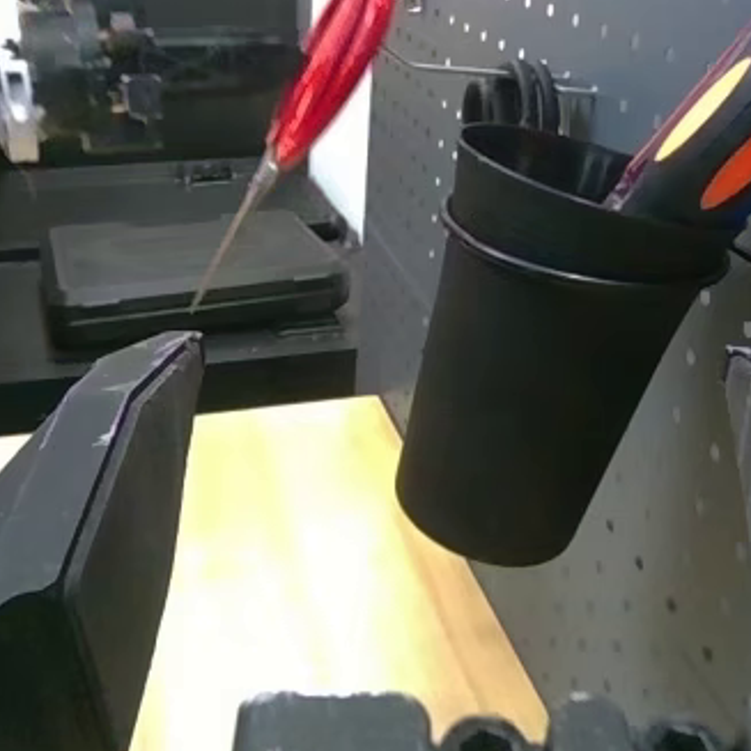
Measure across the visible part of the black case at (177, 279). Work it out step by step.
Real size ≈ 32.8 cm
Edges: (44, 289), (344, 267)
Apparent size = √((344 − 44)² + (289 − 267)²) = 301 px
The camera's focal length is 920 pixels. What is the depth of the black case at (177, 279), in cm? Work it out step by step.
Distance = focal length × real size ÷ apparent size = 920 × 32.8 ÷ 301 = 100.3 cm
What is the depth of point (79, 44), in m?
0.334
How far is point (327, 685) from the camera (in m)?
0.473
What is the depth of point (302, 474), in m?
0.630
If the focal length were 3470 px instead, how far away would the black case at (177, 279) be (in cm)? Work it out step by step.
Distance = focal length × real size ÷ apparent size = 3470 × 32.8 ÷ 301 = 378.1 cm
